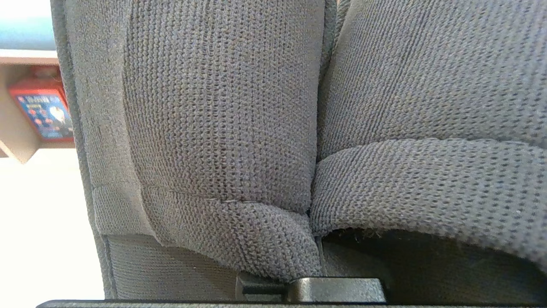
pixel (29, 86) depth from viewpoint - 30 inches
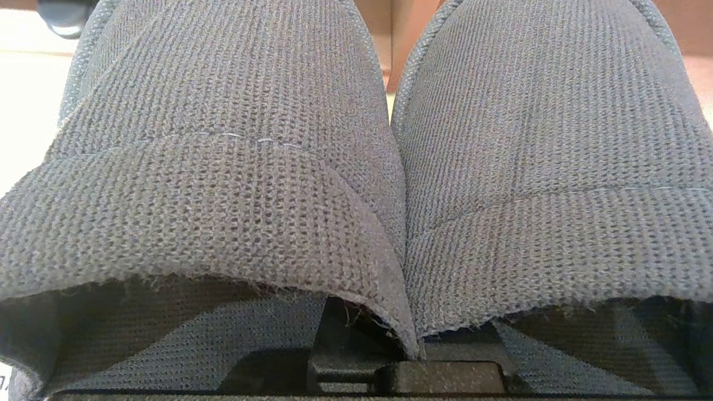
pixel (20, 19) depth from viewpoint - 24 inches
